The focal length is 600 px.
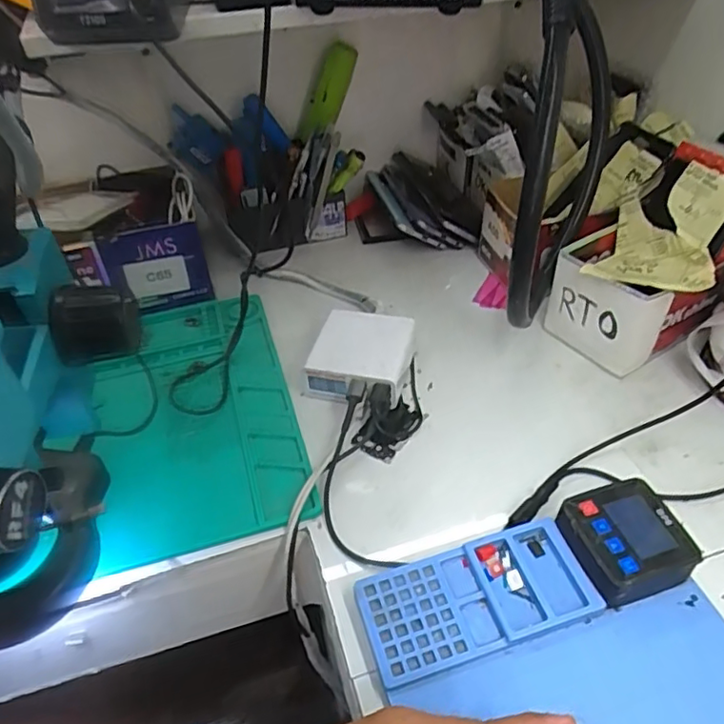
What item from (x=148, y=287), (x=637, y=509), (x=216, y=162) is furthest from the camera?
(x=216, y=162)

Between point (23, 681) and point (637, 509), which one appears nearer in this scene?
point (637, 509)

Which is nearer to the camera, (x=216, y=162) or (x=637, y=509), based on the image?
(x=637, y=509)

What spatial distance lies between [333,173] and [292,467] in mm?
364

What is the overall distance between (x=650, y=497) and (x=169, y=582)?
350 millimetres

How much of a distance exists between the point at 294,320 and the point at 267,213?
0.150 meters

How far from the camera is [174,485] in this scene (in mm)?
480

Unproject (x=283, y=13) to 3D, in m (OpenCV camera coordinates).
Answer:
(-0.064, -0.284, 0.485)

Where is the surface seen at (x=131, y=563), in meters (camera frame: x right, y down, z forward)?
(-0.167, 0.146, 0.433)

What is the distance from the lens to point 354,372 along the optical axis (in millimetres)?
517

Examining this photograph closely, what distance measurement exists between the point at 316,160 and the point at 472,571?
18.67 inches

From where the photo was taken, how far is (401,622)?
38.3 centimetres

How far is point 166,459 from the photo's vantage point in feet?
1.641

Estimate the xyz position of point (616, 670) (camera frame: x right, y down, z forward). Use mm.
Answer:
(155, 188, 364)

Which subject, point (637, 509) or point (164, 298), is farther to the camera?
point (164, 298)

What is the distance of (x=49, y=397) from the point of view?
386 millimetres

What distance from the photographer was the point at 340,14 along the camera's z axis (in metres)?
0.481

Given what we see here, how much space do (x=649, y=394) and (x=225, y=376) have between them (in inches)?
15.47

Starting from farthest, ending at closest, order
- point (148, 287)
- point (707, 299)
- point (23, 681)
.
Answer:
point (148, 287), point (707, 299), point (23, 681)

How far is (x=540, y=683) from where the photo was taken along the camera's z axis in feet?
1.175

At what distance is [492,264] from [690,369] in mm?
233

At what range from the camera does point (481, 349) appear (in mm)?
589

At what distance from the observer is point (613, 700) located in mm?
352
